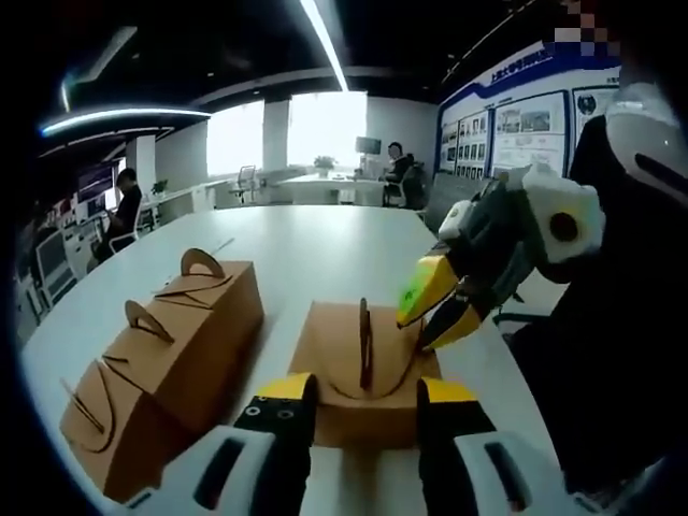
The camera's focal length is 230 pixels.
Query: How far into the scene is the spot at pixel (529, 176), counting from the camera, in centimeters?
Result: About 11.7 centimeters from the camera.
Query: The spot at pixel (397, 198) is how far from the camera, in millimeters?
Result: 3058 millimeters.
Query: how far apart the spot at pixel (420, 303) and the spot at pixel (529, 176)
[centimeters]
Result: Just about 12.2 centimeters.
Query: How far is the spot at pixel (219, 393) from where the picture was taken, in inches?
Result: That's 6.4 inches.
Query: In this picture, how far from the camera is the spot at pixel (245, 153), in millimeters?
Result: It's 3693 millimeters away.
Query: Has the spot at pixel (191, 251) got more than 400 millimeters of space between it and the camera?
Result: no
